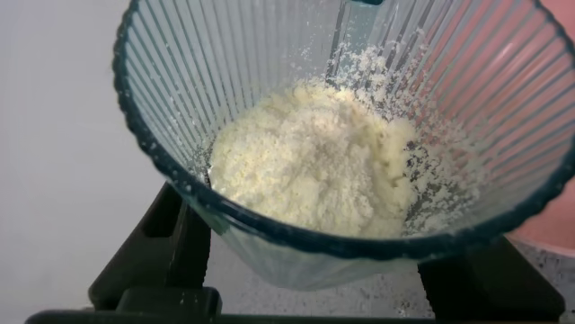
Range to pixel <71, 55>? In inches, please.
10.9 in

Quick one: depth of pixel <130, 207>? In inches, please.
18.6 in

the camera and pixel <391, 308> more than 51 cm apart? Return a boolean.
false

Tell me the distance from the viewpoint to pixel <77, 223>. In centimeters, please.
48.5 cm

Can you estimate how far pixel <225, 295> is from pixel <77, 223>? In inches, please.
11.2 in

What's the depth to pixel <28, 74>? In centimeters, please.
28.9 cm

